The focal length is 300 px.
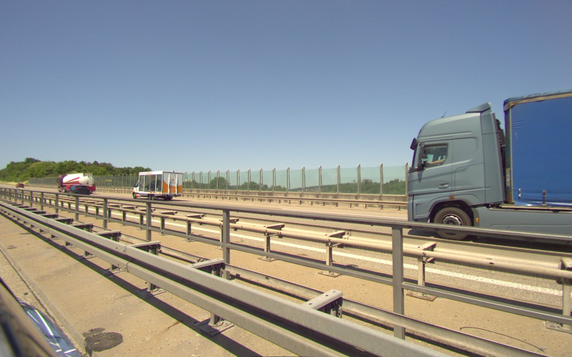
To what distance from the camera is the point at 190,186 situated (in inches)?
1183

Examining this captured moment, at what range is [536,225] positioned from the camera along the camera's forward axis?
25.0ft

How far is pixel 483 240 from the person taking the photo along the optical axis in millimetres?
8970

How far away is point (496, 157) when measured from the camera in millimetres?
8074

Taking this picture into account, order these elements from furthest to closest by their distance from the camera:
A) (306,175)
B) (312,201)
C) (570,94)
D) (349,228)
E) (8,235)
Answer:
1. (306,175)
2. (312,201)
3. (349,228)
4. (8,235)
5. (570,94)

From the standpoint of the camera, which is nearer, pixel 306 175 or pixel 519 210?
pixel 519 210

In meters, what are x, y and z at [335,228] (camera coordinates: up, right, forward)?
(-1.87, 2.04, 11.12)

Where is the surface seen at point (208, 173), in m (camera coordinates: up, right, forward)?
(0.56, -9.69, 39.70)

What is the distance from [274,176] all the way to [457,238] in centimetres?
2331

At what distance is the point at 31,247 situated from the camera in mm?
6356

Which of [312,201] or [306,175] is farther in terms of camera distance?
[306,175]

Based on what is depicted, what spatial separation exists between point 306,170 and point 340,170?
3.98m

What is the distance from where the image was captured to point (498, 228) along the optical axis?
27.3 ft

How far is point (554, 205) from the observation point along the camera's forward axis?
7825 millimetres

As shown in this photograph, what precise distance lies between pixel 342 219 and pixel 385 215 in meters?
5.22

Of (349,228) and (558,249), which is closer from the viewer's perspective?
(558,249)

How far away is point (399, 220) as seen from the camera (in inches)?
612

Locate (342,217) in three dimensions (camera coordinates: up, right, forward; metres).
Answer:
(-2.18, 3.45, 16.85)

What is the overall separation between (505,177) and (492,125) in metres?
1.48

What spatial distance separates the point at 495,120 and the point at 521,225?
293 centimetres

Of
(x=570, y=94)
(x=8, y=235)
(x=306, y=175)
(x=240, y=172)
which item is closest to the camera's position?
(x=570, y=94)

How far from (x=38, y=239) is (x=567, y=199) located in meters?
13.0

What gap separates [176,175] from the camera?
94.8 feet
